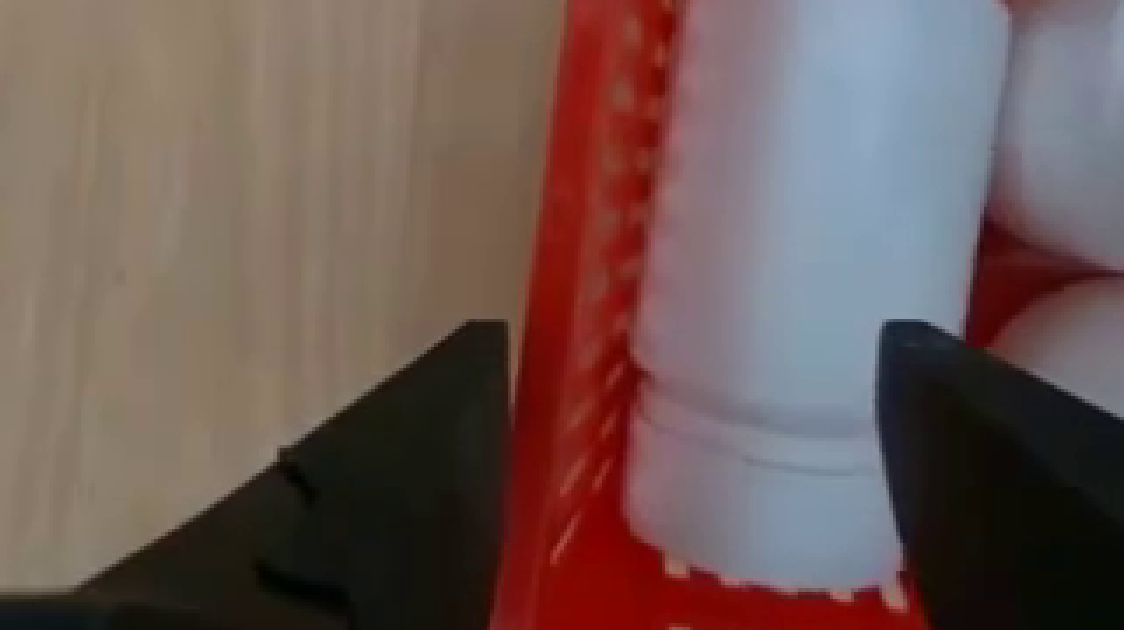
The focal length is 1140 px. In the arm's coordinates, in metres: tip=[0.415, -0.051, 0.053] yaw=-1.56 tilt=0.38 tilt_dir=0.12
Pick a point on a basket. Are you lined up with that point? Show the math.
Basket: pixel (593, 582)
Where the gripper would land: (680, 344)
Error right in the picture ≈ -0.009 m
Error up in the picture ≈ -0.027 m
Picture right, in the arm's axes = (cos(yaw), sin(yaw)) = (cos(-1.56), sin(-1.56)) = (0.011, -1.000)
Picture up, in the arm's axes = (-sin(yaw), cos(yaw)) = (1.000, 0.011)
Move = error right × picture right + error up × picture up = -0.009 × (0.011, -1.000) + (-0.027) × (1.000, 0.011) = (-0.027, 0.009) m
Goal = tip + move = (0.415, -0.051) + (-0.027, 0.009) = (0.388, -0.042) m
Length of the move = √((-0.027)² + 0.009²) = 0.028 m
Lined up (within 0.02 m)? 0.028 ≥ 0.02, so no
